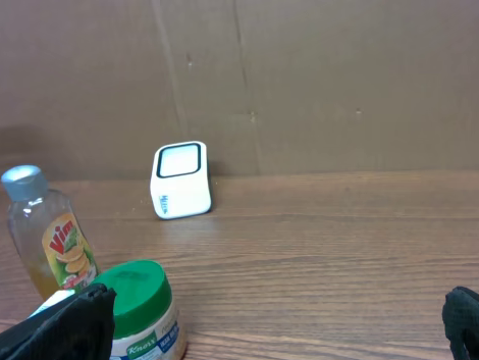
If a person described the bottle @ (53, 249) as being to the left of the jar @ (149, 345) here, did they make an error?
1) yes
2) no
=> 2
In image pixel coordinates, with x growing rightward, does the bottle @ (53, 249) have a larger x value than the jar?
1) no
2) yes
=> 1
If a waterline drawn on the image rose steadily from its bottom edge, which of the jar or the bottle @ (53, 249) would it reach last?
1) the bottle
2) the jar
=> 1
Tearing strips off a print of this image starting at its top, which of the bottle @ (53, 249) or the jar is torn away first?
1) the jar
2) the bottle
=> 2
